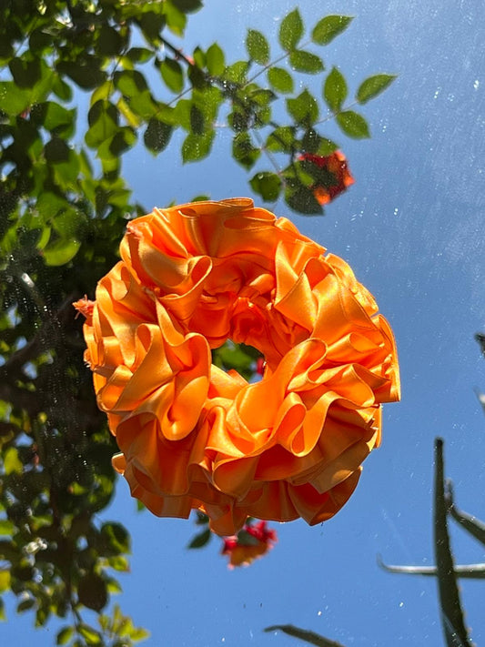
The green leaf at 335,90 has a depth from the camera of 1.005 m.
Based on the photo, the length of the green leaf at 335,90 is estimated at 0.043 m.
From the image, the width of the green leaf at 335,90 is estimated at 0.023 m.
